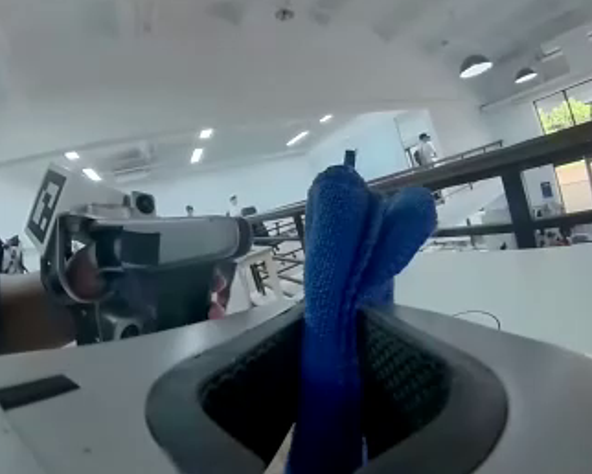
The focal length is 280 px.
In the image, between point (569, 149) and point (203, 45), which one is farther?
point (203, 45)

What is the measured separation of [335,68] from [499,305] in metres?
4.439

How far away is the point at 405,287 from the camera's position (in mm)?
716

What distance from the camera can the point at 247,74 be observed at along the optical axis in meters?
3.422

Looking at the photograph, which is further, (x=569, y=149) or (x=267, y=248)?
(x=267, y=248)

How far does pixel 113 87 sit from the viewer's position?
280.7 cm

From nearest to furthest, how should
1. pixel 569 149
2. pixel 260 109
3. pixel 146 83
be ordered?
pixel 569 149
pixel 146 83
pixel 260 109

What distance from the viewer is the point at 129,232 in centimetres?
16.7

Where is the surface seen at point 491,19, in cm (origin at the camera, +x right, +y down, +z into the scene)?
(355.7, -382.2, 325.1)

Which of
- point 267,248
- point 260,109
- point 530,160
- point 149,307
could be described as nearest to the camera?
point 149,307

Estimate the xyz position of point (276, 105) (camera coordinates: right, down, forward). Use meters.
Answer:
(-0.325, -1.918, 3.800)

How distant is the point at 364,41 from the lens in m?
3.840

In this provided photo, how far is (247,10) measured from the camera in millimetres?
2805

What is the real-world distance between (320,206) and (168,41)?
3.986 m

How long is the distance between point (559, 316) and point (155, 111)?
3971 mm

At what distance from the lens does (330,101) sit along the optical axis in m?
4.093

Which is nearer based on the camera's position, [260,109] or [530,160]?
[530,160]

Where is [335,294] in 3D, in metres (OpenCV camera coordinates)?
(0.014, 0.021, 0.100)

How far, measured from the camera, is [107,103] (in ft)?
9.382

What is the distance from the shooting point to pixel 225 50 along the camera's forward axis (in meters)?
3.157

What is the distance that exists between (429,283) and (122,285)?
26.90 inches

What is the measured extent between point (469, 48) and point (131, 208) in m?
6.563

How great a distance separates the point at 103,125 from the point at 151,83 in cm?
79.2
